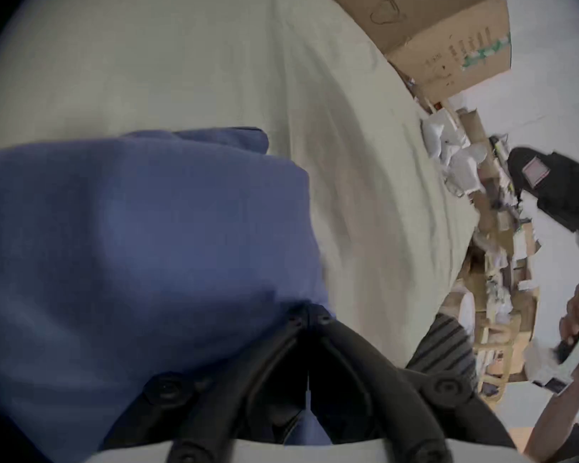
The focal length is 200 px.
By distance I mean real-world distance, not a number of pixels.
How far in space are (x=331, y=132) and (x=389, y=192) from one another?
8.5 cm

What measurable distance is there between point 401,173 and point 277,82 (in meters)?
0.173

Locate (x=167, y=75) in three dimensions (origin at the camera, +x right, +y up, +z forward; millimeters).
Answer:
(-74, 89, 80)

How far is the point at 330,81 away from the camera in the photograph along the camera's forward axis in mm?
165

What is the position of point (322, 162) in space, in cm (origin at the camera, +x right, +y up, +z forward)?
(2.4, 5.1, 14.2)

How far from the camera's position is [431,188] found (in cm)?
27.6

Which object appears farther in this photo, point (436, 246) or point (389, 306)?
point (436, 246)

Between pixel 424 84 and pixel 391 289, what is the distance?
82.7 centimetres

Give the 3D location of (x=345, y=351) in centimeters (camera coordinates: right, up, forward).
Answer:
(2.0, -4.6, 6.7)

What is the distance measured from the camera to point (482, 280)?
0.664 metres

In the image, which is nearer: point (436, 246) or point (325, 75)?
point (325, 75)

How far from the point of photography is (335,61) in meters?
0.185

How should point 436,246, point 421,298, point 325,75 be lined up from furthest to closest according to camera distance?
point 436,246, point 421,298, point 325,75

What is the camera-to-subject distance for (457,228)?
1.151 ft

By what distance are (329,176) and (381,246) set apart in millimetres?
80

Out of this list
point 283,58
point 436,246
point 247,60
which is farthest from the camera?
point 436,246

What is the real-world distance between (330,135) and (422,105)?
565 millimetres

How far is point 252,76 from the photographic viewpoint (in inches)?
4.51

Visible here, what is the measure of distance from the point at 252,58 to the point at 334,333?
0.610ft

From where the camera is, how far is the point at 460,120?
2.956 ft

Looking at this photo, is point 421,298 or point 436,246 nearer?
point 421,298

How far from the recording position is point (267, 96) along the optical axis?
0.121 m

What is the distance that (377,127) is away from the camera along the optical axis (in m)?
0.198
